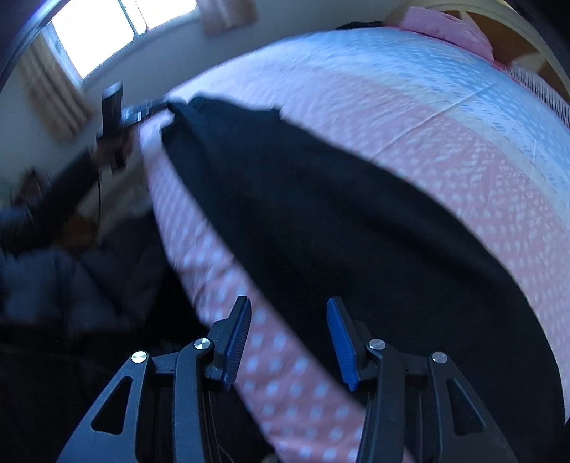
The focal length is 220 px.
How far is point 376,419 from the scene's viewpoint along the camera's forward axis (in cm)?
4.1

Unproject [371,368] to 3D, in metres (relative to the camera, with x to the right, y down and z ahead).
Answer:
(0.031, 0.045, 0.067)

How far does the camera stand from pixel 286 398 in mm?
132

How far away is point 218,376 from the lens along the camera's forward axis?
0.061 meters

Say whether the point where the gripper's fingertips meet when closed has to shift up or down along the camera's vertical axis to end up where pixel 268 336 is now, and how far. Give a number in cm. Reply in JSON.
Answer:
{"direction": "down", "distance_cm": 3.3}

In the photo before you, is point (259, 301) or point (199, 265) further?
point (199, 265)

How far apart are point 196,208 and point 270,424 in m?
0.219

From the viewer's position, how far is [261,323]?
0.161 meters

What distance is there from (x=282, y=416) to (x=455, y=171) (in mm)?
290

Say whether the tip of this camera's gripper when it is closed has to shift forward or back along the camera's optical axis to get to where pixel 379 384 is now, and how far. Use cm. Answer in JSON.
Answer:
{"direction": "back", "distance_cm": 7.5}

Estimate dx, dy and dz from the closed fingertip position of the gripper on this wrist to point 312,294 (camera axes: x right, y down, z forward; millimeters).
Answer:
(17, 0, 27)

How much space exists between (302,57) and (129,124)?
0.438 metres

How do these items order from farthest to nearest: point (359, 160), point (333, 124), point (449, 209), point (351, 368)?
1. point (333, 124)
2. point (359, 160)
3. point (449, 209)
4. point (351, 368)

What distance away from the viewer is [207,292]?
181mm

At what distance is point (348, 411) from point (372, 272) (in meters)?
0.105

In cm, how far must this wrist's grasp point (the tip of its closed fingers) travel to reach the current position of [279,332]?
4.0

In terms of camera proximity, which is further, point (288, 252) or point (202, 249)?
point (202, 249)

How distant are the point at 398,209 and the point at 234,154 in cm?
18.9

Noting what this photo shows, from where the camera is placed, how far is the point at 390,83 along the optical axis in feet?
0.946

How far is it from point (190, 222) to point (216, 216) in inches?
1.48

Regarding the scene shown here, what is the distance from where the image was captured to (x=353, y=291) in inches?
5.84

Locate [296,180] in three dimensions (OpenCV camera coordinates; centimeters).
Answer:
(0.9, -6.1, 20.0)

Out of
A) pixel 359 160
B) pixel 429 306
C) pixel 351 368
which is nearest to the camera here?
pixel 351 368

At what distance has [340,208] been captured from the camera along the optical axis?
17.7 cm

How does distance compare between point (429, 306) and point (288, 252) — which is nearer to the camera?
point (429, 306)

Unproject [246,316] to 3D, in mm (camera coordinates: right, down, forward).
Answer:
(-20, 35, 102)

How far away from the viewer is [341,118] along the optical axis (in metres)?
0.253
